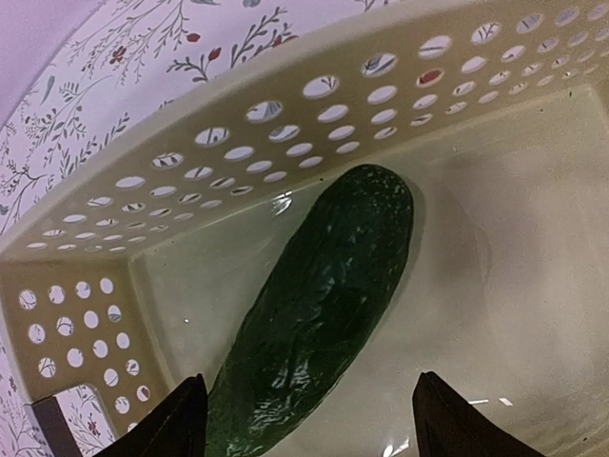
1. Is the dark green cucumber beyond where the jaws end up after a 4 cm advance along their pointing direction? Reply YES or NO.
NO
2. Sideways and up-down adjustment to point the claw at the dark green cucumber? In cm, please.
Shift 0.5 cm right and 2.0 cm up.
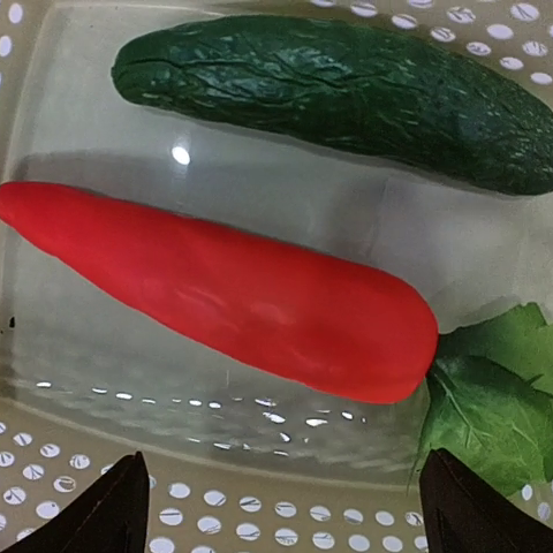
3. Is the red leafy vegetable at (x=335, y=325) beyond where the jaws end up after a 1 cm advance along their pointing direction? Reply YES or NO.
YES
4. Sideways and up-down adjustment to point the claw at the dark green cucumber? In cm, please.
Shift 2.4 cm right and 9.1 cm up.
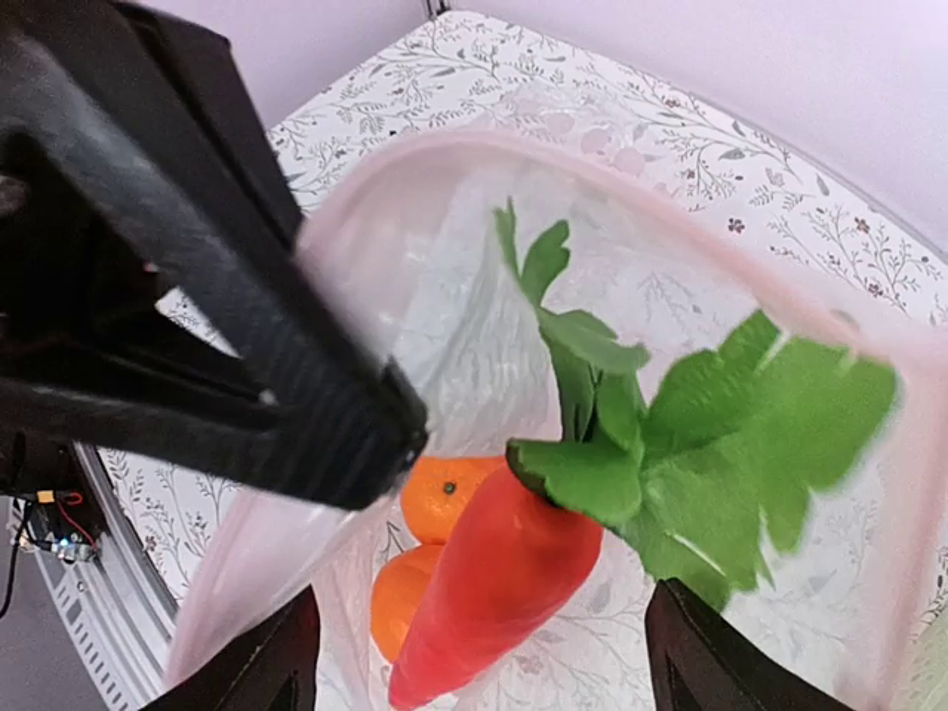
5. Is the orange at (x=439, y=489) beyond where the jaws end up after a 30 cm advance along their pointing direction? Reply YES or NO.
NO
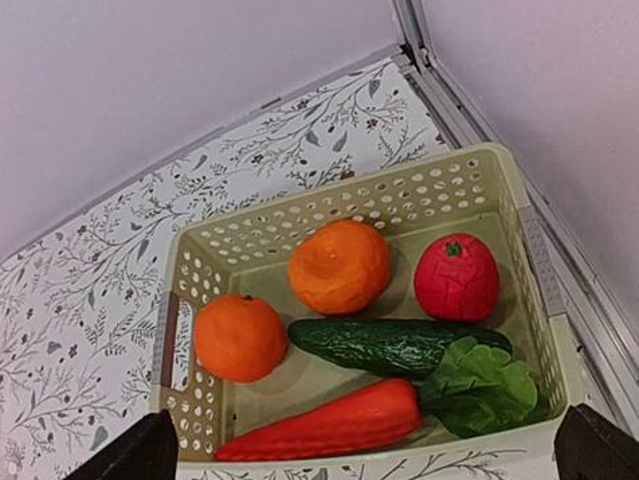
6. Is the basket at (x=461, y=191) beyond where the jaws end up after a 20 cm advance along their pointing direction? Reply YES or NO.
YES
